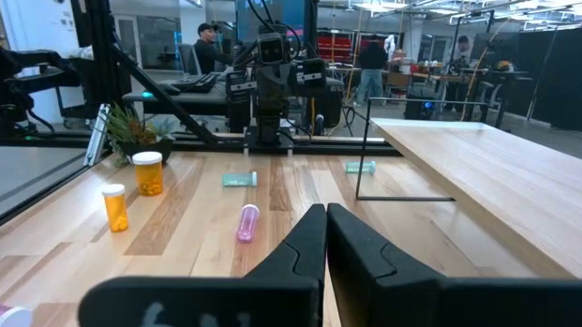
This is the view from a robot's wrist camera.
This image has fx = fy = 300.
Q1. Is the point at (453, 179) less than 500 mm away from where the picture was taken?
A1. yep

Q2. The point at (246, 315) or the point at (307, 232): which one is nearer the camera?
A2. Going with the point at (246, 315).

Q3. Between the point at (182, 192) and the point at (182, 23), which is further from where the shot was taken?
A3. The point at (182, 23), it's more distant.

